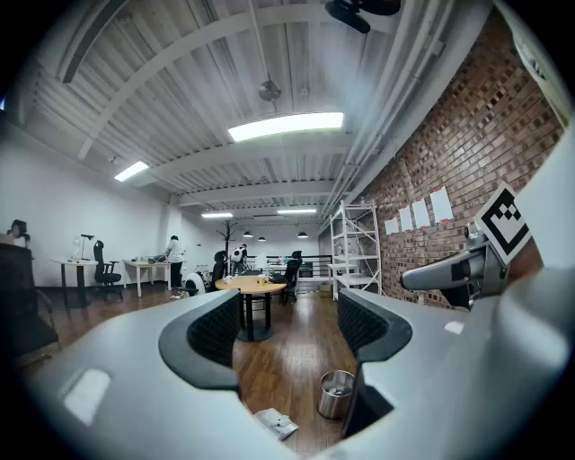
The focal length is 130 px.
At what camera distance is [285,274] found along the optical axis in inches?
112.94

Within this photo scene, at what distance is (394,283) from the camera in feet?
5.07

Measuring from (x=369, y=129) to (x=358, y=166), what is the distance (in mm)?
629

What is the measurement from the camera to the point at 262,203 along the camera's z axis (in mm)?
4919

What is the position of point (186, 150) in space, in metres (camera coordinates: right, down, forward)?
(-1.950, -1.418, 2.009)

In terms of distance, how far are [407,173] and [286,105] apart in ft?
5.73

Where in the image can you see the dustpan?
[277, 422]

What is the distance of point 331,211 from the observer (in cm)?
494.2

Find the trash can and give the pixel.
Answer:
[336,393]

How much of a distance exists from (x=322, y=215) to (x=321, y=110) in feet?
13.90

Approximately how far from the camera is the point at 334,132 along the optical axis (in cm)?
187.4

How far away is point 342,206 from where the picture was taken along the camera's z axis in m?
2.16

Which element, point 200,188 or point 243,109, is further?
point 200,188

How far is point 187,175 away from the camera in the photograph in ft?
9.11

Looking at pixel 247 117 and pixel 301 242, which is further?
pixel 301 242

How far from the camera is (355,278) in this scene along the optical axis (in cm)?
223.5

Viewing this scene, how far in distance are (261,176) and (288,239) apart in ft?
8.91

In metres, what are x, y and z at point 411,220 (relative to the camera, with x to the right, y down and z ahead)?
(1.451, -0.054, 1.283)

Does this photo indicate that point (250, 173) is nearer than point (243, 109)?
No
